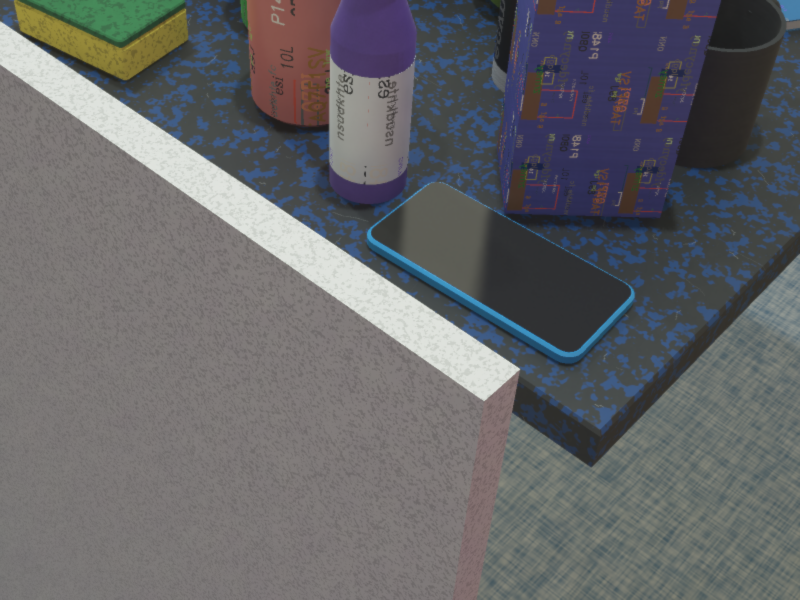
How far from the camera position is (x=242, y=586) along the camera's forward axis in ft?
2.160

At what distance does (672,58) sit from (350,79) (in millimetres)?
171

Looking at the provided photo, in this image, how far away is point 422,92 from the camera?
30.19 inches

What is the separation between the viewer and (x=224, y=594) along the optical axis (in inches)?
27.07

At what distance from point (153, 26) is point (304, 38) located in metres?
0.131

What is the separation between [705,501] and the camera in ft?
5.498

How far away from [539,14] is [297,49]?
16.4cm

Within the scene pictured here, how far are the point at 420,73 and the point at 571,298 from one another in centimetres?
23.0

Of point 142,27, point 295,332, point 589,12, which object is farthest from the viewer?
point 142,27

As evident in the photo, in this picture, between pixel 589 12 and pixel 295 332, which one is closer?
pixel 295 332

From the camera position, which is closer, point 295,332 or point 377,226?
point 295,332

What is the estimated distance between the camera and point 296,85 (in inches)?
27.76

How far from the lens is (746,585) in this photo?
1582mm

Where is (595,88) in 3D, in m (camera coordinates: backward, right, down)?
(-0.622, 0.105, -0.113)

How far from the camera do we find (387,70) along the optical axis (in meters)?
0.620

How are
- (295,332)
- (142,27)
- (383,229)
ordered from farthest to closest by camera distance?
(142,27) > (383,229) > (295,332)

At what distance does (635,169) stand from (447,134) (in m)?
0.132

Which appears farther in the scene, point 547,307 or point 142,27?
point 142,27

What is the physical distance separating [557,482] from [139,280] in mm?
1235

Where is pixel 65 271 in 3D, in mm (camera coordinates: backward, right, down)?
(-590, -170, -15)

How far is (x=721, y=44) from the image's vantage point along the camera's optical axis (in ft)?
2.446

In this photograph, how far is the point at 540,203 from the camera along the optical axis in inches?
26.76

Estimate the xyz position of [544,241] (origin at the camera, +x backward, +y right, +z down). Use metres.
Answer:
(-0.659, 0.082, -0.033)
